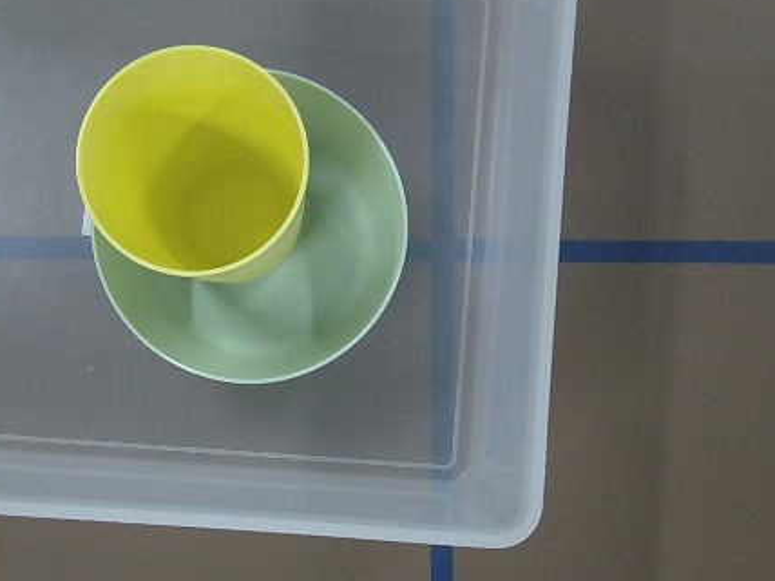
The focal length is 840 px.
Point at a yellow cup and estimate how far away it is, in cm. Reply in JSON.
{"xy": [192, 140], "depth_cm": 33.4}
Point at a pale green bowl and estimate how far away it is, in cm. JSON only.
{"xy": [277, 328], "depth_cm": 36.3}
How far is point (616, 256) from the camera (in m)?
0.37
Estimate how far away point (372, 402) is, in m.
0.37
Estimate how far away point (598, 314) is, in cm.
37.2
